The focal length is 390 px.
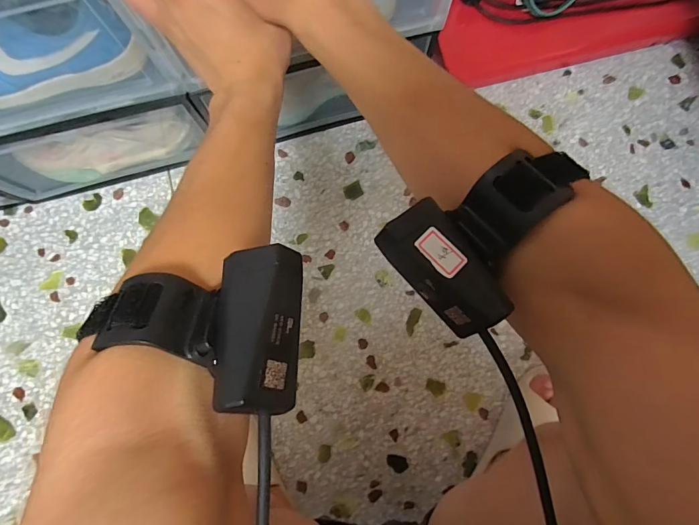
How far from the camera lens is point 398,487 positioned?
0.584m

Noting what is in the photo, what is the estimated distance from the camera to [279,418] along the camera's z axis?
60.2 cm

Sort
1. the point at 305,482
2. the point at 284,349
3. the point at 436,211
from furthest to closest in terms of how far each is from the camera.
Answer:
the point at 305,482 → the point at 436,211 → the point at 284,349

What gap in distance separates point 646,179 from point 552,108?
205 millimetres

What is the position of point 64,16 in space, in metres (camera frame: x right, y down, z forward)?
(-0.292, -0.252, 0.398)

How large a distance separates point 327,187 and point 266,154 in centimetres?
38.8

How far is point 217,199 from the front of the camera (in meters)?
0.222

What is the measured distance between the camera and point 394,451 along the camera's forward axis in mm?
594

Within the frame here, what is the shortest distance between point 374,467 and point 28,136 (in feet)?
2.144

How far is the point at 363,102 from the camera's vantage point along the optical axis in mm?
245

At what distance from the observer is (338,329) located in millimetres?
620

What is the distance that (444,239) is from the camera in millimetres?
186

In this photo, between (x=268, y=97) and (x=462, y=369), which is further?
(x=462, y=369)

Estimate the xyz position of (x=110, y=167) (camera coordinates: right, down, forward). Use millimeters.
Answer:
(-388, -155, 631)

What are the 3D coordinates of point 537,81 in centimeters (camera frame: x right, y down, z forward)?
(33.4, -32.1, 68.7)

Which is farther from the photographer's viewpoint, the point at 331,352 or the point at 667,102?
the point at 667,102

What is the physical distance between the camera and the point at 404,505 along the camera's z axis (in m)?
0.593

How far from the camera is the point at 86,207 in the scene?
2.125 feet

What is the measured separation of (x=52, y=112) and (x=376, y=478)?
0.660 m

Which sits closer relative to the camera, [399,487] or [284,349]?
[284,349]

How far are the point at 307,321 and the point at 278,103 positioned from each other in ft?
1.317

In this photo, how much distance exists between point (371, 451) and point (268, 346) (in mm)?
509

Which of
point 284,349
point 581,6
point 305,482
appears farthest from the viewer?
point 581,6
